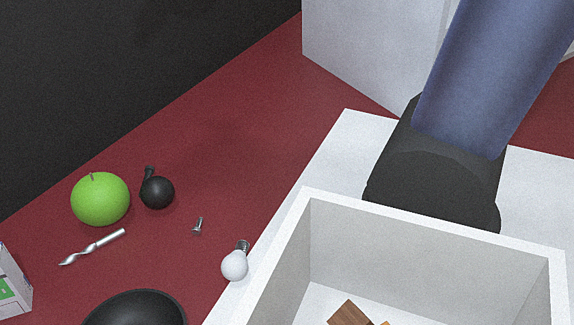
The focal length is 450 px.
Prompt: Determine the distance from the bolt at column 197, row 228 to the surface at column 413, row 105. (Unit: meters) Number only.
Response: 0.265

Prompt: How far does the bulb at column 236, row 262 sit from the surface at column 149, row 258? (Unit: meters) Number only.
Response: 0.105

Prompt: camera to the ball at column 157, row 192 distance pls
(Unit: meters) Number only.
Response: 0.510

